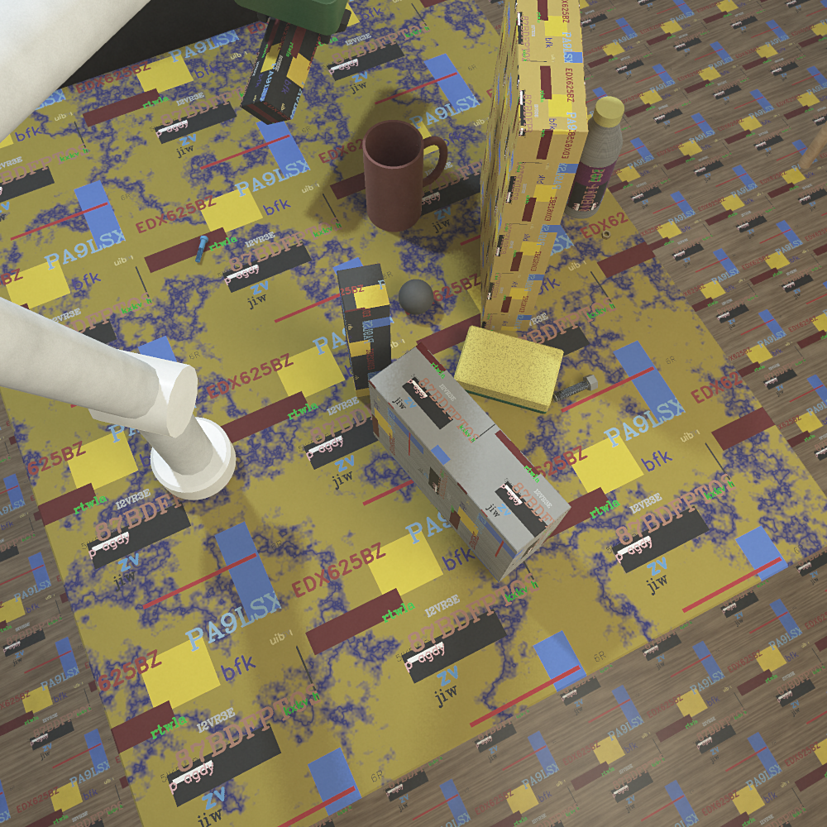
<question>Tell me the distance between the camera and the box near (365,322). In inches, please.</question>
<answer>28.4 inches</answer>
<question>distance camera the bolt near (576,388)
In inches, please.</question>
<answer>34.1 inches</answer>
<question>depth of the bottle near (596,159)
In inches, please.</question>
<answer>34.1 inches</answer>
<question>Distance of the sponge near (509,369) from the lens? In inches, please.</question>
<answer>33.8 inches</answer>
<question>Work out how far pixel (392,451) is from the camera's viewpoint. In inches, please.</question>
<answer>32.6 inches</answer>
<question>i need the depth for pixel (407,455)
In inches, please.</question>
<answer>30.8 inches</answer>
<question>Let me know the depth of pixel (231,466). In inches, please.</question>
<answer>32.3 inches</answer>
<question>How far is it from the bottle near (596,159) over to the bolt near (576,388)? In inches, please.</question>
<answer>9.9 inches</answer>
